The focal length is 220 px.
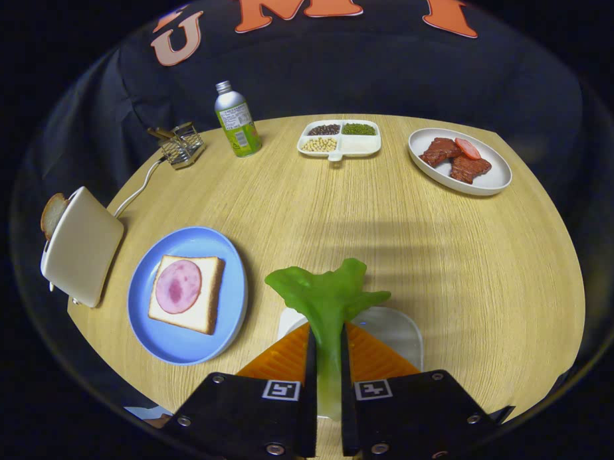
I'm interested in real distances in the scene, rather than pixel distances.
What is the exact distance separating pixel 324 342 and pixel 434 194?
0.274 metres

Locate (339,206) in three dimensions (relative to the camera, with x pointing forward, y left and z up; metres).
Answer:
(0.294, -0.044, 0.037)

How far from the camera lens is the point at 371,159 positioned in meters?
0.347

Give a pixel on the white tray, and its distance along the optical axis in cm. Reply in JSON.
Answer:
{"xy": [397, 327], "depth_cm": 17.0}

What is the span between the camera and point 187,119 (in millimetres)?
747

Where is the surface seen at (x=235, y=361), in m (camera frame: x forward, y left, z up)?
(0.186, 0.082, -0.161)

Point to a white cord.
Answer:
(125,203)

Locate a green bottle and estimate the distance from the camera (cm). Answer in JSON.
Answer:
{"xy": [237, 120], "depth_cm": 35.3}

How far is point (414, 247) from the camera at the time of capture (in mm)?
234

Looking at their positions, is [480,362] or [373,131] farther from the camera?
[373,131]

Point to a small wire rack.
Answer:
(182, 145)

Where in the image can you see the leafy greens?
[328,295]

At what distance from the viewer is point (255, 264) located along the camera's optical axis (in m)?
0.262

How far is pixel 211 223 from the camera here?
325 millimetres

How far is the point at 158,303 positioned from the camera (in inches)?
8.44

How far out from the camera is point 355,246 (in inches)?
9.90

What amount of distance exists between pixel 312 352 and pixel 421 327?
13.7 cm

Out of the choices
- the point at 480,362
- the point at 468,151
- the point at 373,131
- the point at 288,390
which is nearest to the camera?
the point at 288,390

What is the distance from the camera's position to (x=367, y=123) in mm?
416

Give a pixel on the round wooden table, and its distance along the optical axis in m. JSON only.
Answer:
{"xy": [462, 254], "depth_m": 0.213}

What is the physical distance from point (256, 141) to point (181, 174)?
216mm

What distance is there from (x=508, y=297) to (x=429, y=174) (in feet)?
0.756

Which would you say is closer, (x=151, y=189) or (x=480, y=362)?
(x=480, y=362)
